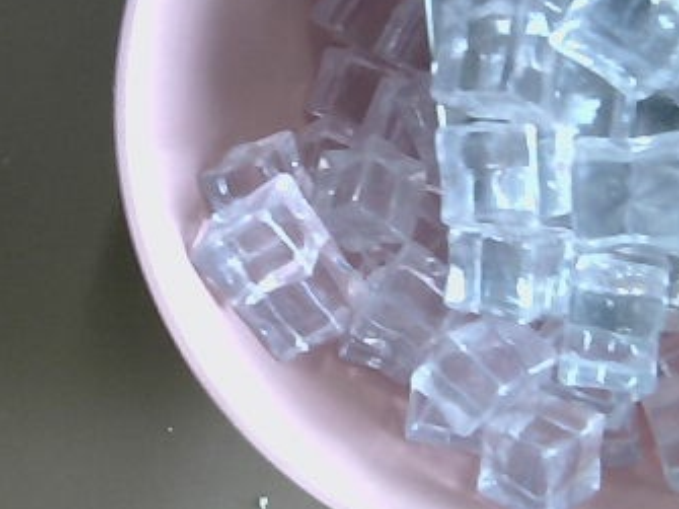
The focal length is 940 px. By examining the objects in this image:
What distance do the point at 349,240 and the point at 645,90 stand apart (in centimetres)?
7.8

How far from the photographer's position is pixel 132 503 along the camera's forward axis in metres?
0.294

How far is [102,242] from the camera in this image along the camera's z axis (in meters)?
0.289

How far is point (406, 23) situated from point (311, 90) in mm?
35

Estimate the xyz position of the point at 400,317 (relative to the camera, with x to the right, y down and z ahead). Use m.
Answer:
(0.015, 0.016, 0.235)

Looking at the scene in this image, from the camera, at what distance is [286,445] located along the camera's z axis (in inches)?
7.92

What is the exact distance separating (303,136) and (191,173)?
4.4cm

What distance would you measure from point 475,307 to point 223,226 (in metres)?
0.061

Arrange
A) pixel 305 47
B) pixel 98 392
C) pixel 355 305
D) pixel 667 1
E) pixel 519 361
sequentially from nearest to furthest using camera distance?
pixel 667 1
pixel 519 361
pixel 355 305
pixel 305 47
pixel 98 392

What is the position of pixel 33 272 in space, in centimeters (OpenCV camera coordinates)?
(-9.5, 0.6, 28.8)

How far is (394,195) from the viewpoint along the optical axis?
234mm

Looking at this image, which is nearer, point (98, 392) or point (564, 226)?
point (564, 226)

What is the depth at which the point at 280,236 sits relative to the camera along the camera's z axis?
0.713 ft

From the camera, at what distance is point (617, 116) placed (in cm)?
21.0

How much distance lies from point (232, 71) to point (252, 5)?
1.8 centimetres

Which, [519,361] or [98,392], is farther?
[98,392]

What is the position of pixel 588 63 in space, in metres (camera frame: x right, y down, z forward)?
(0.054, -0.041, 0.204)

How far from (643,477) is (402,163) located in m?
0.097

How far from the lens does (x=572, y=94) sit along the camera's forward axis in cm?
20.7

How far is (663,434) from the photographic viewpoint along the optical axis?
0.228 metres

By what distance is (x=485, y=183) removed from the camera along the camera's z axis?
208mm

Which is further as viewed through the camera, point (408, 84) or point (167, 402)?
point (167, 402)

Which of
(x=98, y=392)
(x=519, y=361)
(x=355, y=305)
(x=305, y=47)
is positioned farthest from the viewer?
(x=98, y=392)
